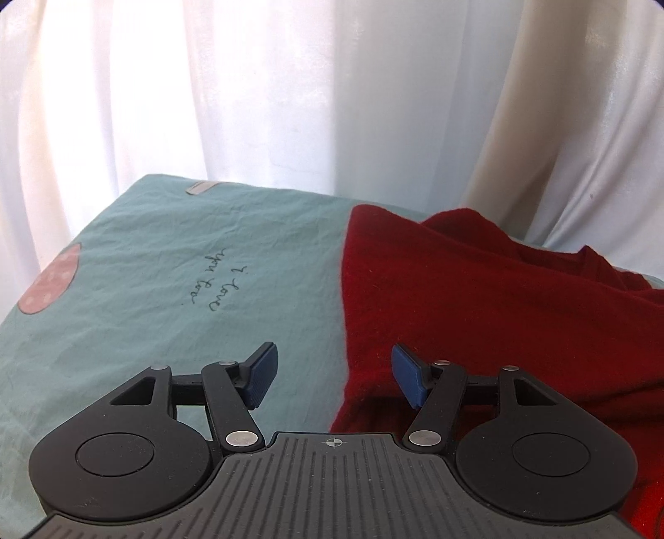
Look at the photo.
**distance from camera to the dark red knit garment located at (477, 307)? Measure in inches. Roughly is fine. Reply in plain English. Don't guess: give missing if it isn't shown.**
10 inches or so.

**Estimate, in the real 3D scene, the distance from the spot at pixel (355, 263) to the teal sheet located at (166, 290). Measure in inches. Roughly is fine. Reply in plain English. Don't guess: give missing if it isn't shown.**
7 inches

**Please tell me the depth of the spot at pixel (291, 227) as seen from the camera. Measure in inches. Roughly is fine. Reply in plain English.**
Its depth is about 14 inches.

